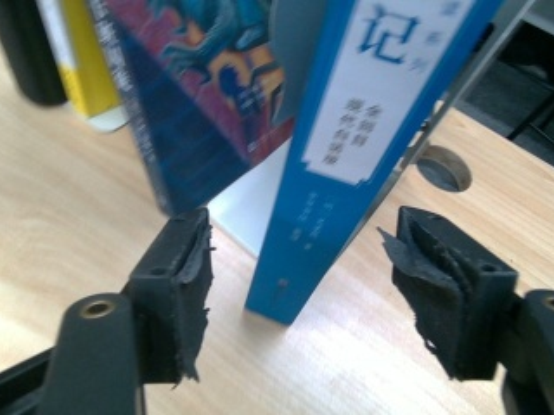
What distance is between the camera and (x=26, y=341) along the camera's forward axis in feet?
0.58

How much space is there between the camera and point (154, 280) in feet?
0.22

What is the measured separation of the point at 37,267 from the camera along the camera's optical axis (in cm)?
19.5

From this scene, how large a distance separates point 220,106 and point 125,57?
66 millimetres

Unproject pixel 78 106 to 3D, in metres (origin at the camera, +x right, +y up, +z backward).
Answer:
(-0.132, 0.068, -0.248)

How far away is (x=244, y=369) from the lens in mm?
190

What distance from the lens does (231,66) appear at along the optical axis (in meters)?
0.21

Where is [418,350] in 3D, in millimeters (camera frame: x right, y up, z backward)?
(80, -82, -215)

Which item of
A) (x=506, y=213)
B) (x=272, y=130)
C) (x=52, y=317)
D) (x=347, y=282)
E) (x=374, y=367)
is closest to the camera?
(x=52, y=317)

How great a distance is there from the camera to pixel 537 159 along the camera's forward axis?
1.119 ft

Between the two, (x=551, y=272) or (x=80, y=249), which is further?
(x=551, y=272)

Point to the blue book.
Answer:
[347,147]

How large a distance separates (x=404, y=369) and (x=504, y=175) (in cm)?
20.2

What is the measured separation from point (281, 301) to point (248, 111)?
4.74 inches

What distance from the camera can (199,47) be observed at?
0.19m

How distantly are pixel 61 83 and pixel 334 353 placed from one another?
241mm

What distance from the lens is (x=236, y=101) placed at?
0.22 metres

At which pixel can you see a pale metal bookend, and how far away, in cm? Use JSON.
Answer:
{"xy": [251, 208], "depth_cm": 24.3}

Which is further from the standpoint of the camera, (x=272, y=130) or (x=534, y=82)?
(x=534, y=82)
